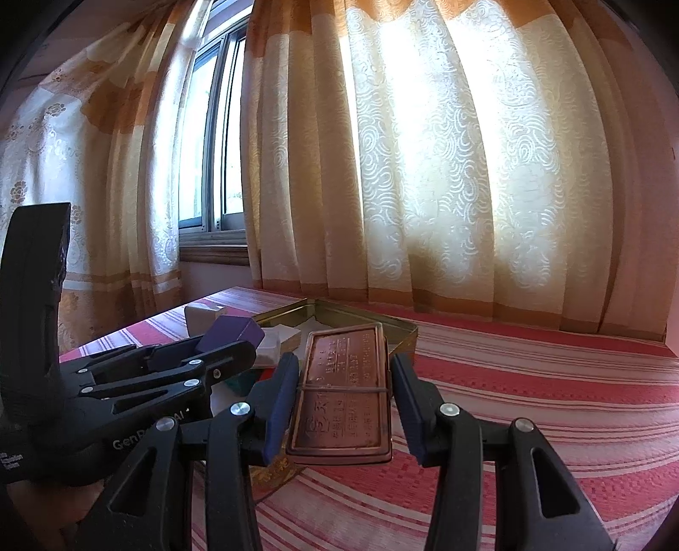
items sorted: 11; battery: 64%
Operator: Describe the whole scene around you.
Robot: You are in a room where daylight comes through a window and glows through patterned curtains. Below them is a surface covered with a red, pink and white striped cloth, where a gold-coloured open box holds several small items. Your black gripper is in the foreground with a copper-coloured rectangular object between its jaws.
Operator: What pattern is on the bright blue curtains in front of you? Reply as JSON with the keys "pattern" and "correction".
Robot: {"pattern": "swirls", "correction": "The curtains are cream and orange-brown, not bright blue."}
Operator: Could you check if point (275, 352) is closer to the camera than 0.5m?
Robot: yes
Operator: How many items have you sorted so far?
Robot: I have sorted 11 items so far.
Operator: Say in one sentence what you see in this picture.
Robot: A black gripper is holding a copper-coloured rectangular object above a striped cloth, with a gold-coloured open box of items behind it and curtains in the background.
